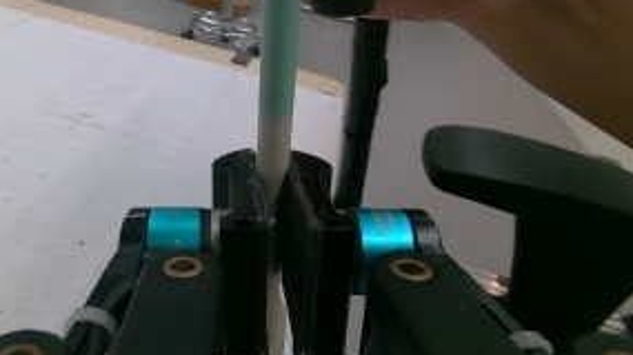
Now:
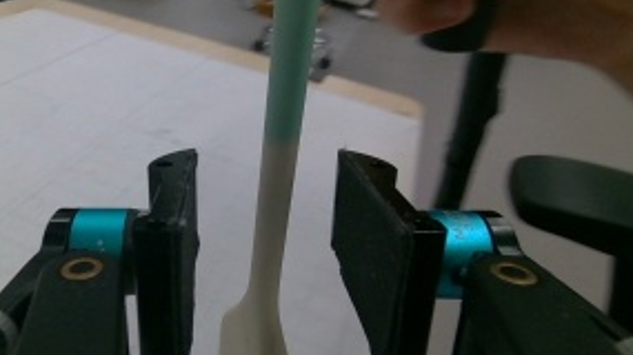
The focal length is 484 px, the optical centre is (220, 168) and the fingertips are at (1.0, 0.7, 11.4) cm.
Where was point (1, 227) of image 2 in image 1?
out of view
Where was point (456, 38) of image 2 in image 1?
[351, 2]
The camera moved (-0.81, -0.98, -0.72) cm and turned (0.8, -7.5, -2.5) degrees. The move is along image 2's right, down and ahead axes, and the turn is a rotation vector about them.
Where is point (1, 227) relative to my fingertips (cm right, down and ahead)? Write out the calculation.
Same point in image 1: out of view, so can't triangulate
Depth ≈ 29.4 cm
Right of the camera = (x - centre x) × depth / focal length = (1 - 220) × 29.4 / 484 = -13.3 cm
Down from the camera = (y - centre y) × depth / focal length = (227 - 168) × 29.4 / 484 = 3.6 cm
Offset = (right, down, depth) - fingertips = (-13.3, 3.6, 29.4) - (1.0, 0.7, 11.4) = (-14.3, 2.9, 18.0) cm
Would the fingertips close on that exact spot? no
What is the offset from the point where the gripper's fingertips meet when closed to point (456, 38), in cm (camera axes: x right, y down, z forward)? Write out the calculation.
Same point in image 1: (351, 2)
Lens distortion: small
With the camera's turn undone = (351, 2) rotated by (-0.8, 7.5, 2.5) degrees = (429, 9)
Shift in y = 9 - 38 = -29 px
Pixels from centre = 9 - 168 = -159 px
Depth = (focal length × move down - pixels from centre × move ahead) / shift = (484 × (-0.98) - (-159) × (-0.72)) / (-29) = (-474.32 - 114.48) / (-29) = -588.8 / (-29) = 20.3 cm
Right of the camera = (x - centre x) × depth / focal length = (456 - 220) × 20.3 / 484 = 9.9 cm
Down from the camera = (y - centre y) × depth / focal length = (38 - 168) × 20.3 / 484 = -5.5 cm
Offset = (right, down, depth) - fingertips = (9.9, -5.5, 20.3) - (1.0, 0.7, 11.4) = (8.9, -6.2, 8.9) cm
Would the fingertips close on that exact spot? no
